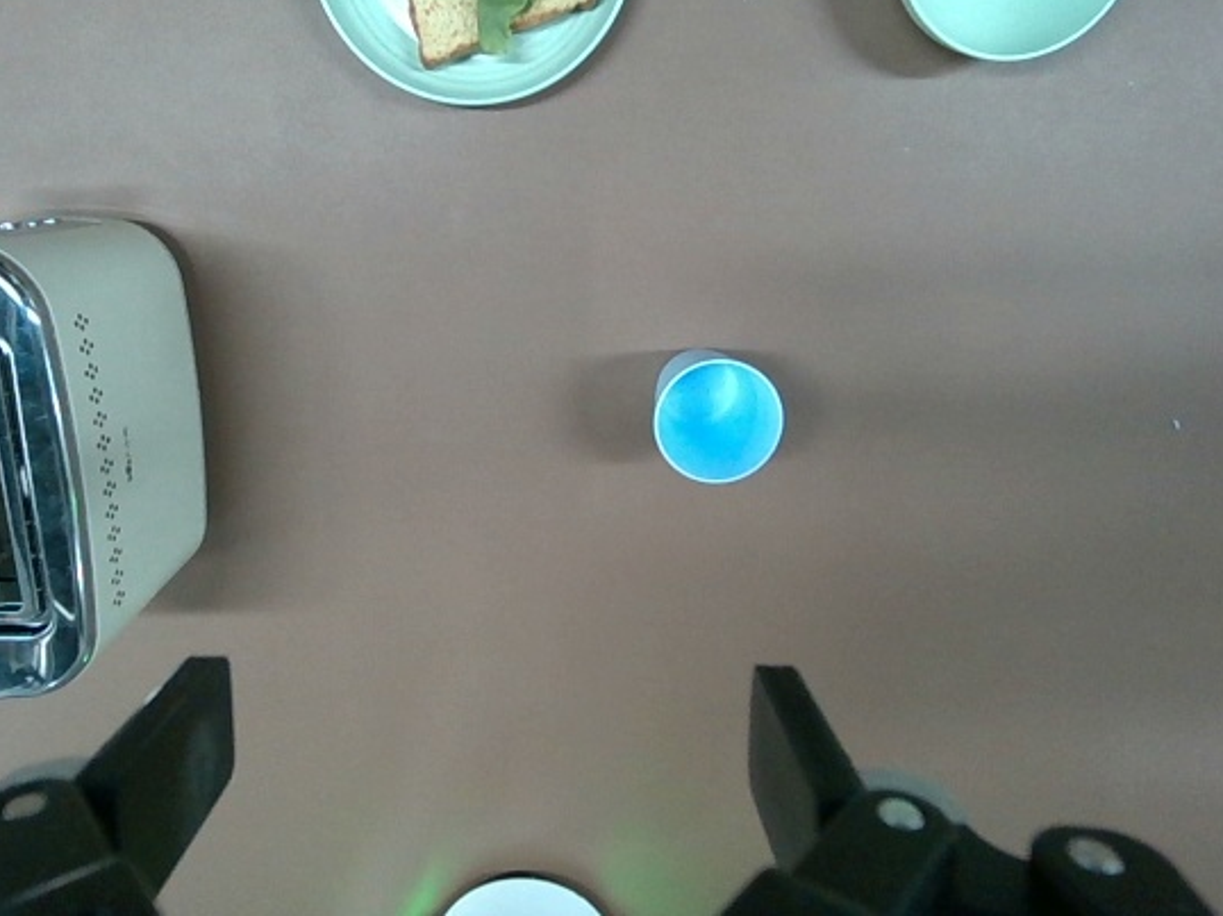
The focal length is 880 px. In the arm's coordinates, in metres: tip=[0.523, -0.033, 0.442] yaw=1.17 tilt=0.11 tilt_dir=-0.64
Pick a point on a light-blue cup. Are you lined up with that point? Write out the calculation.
Light-blue cup: at (714, 414)
Where the gripper would land: (550, 341)
Offset right in the picture ≈ 0.110 m
Offset up in the picture ≈ -0.049 m
Picture right, in the arm's axes = (cos(yaw), sin(yaw)) = (cos(1.17), sin(1.17)) = (0.390, 0.921)
Picture up, in the arm's axes = (-sin(yaw), cos(yaw)) = (-0.921, 0.390)
Move = offset right · picture right + offset up · picture up = 0.110 · (0.390, 0.921) + (-0.049) · (-0.921, 0.390) = (0.088, 0.082) m
Target = tip + move = (0.523, -0.033) + (0.088, 0.082) = (0.611, 0.049) m
Length of the move = √(0.088² + 0.082²) = 0.120 m
Lined up (within 0.02 m)? 0.120 ≥ 0.02, so no
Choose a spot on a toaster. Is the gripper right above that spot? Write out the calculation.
Toaster: at (23, 346)
Where the gripper would land: (550, 341)
Offset right in the picture ≈ -0.255 m
Offset up in the picture ≈ 0.030 m
Picture right, in the arm's axes = (cos(yaw), sin(yaw)) = (cos(1.17), sin(1.17)) = (0.390, 0.921)
Picture up, in the arm's axes = (-sin(yaw), cos(yaw)) = (-0.921, 0.390)
Move = offset right · picture right + offset up · picture up = -0.255 · (0.390, 0.921) + 0.030 · (-0.921, 0.390) = (-0.127, -0.223) m
Target = tip + move = (0.523, -0.033) + (-0.127, -0.223) = (0.396, -0.256) m
Length of the move = √((-0.127)² + (-0.223)²) = 0.257 m
Lined up (within 0.02 m)? 0.257 ≥ 0.02, so no
